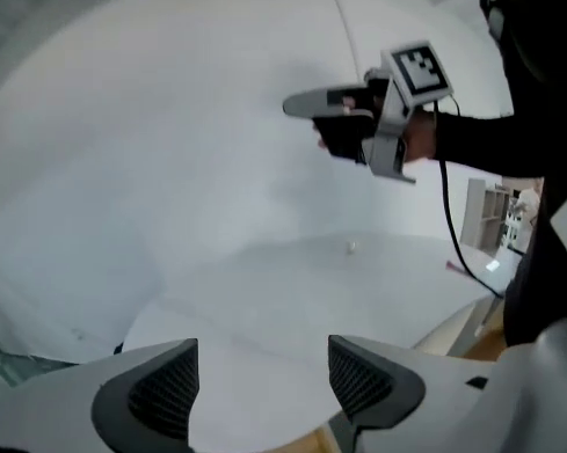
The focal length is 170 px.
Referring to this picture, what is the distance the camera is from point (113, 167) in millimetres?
460

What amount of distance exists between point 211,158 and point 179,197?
181 millimetres

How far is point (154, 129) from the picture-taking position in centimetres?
48.0

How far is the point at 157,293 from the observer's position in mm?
616

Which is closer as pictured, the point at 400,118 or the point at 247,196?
the point at 400,118

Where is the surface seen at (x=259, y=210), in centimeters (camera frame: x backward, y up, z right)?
(-65.8, 6.3, -9.1)

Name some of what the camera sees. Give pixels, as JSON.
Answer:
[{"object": "table", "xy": [270, 305]}]

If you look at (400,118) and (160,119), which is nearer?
(400,118)

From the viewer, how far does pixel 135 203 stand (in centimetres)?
51.7

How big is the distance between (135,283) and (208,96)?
79.6 cm

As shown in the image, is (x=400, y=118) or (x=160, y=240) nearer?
(x=400, y=118)

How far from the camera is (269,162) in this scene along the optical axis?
2.038 feet

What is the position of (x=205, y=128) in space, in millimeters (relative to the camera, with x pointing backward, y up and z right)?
(-532, 343, -252)

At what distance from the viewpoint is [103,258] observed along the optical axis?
51.2 cm

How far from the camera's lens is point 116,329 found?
58.4 centimetres

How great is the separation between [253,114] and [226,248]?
503mm

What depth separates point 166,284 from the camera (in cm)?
62.1

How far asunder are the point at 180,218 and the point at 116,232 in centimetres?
28.5
